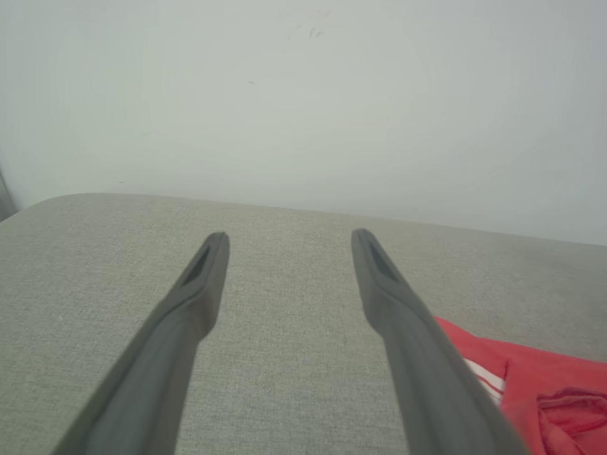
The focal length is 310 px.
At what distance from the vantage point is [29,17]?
508 mm

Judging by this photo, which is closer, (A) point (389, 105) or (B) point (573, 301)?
(B) point (573, 301)

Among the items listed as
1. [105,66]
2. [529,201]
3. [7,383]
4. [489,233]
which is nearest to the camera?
[7,383]

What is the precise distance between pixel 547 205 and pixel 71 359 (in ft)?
2.803

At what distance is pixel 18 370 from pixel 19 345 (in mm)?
24

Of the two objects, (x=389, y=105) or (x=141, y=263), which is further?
(x=389, y=105)

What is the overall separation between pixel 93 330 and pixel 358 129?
1.710 ft

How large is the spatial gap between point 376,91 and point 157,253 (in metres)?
0.460

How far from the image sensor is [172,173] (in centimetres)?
65.9

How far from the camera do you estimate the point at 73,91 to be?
575 millimetres

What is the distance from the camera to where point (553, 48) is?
51.8 cm

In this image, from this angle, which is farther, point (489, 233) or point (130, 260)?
point (489, 233)

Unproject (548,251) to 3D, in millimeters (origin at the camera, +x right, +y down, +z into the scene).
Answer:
(367, 36, 458)

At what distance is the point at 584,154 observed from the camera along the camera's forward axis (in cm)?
61.4

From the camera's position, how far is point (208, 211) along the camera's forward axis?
0.462 m

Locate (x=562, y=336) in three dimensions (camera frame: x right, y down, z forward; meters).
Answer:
(0.254, 0.108, 0.300)

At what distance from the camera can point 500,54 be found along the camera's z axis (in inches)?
20.65

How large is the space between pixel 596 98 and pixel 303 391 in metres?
0.742

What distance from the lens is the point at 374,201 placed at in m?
0.675

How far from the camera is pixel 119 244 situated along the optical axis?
0.359 meters

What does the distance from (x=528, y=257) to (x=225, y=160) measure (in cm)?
55.0

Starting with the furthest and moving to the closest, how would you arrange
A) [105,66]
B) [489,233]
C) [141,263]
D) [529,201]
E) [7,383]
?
[529,201]
[105,66]
[489,233]
[141,263]
[7,383]

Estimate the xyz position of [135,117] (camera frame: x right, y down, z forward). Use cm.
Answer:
(-32.9, -21.6, 59.8)
